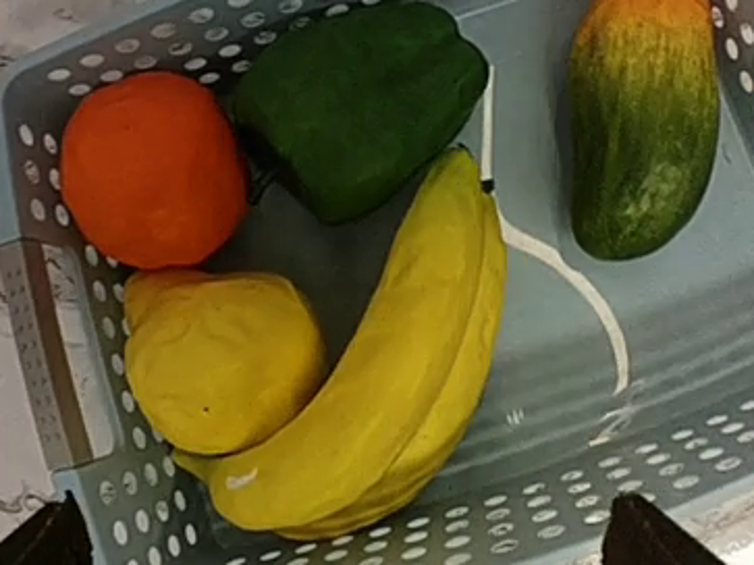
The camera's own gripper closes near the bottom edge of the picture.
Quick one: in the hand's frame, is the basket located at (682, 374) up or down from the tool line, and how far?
Move 8.8cm down.
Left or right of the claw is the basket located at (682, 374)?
The answer is right.
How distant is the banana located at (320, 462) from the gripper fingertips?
About 12.1cm straight-line.
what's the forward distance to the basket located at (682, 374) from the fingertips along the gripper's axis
Around 13.3cm forward.
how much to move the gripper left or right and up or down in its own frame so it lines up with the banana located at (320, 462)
Move the gripper 0.6cm left and 8.0cm down.
